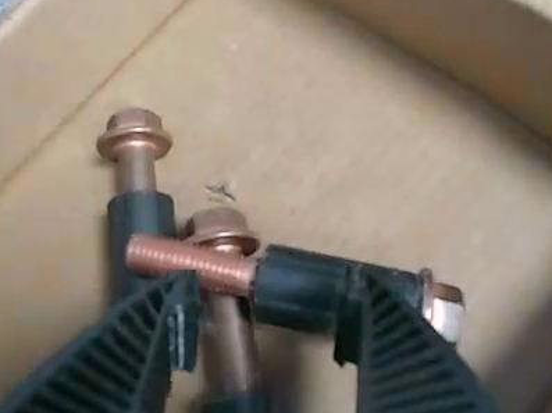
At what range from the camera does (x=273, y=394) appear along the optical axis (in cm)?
14.8

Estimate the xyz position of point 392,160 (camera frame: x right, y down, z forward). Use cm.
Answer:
(3.0, -1.2, 16.2)

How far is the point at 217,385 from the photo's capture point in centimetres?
14.1

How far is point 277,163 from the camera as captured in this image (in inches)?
6.65

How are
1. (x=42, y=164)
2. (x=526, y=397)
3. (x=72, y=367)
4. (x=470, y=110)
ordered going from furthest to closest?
(x=42, y=164), (x=470, y=110), (x=526, y=397), (x=72, y=367)

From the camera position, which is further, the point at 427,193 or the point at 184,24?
the point at 184,24

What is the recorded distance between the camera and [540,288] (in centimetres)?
14.4

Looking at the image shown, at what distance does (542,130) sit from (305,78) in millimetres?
63

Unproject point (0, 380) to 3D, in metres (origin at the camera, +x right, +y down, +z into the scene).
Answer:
(-0.072, 0.045, 0.165)

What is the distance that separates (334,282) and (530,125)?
0.212 feet

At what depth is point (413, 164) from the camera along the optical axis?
0.160 m

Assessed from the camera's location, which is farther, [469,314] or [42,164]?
[42,164]

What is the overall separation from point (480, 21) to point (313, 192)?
0.057m

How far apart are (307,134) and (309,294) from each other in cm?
5.3

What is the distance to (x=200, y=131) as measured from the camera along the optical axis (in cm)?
17.8

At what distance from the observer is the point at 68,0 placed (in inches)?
6.56

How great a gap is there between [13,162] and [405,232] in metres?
0.115

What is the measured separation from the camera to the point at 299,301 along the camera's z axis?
134 millimetres

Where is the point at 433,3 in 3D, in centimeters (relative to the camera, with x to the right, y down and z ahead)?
(3.7, -4.8, 14.6)

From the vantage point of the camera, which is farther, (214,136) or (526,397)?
(214,136)

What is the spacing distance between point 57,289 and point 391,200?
0.303ft

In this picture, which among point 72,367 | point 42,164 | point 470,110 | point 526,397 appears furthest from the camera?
point 42,164

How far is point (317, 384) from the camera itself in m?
0.147
